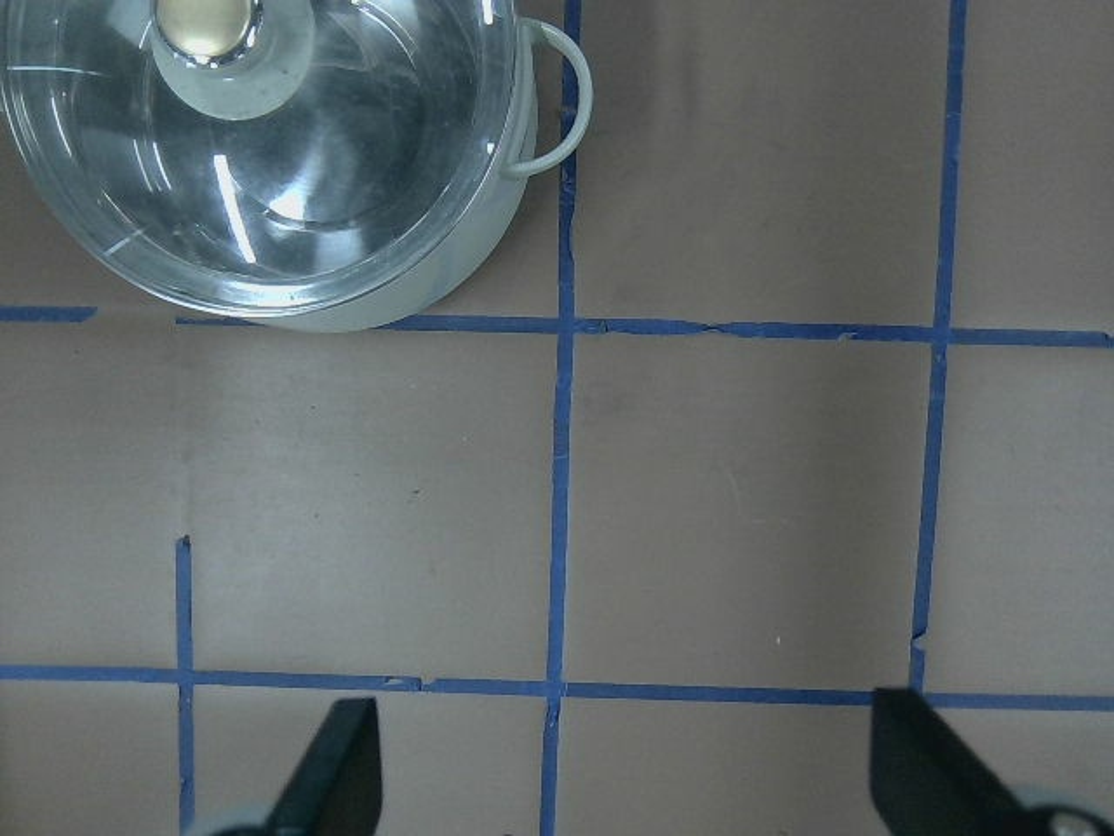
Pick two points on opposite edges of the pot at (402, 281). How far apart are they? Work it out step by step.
Actual size ~ 24.6 cm
Edge pixels: (26, 166), (554, 166)
Apparent size = 554 - 26 = 528 px
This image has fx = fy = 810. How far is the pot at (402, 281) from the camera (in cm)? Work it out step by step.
Distance = focal length * actual size / apparent size = 810 * 24.6 / 528 = 37.7 cm
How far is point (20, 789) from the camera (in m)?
0.547
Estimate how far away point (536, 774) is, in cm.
53.9
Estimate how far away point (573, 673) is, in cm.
53.3
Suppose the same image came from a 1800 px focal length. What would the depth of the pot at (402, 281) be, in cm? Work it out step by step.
Distance = focal length * actual size / apparent size = 1800 * 24.6 / 528 = 83.9 cm
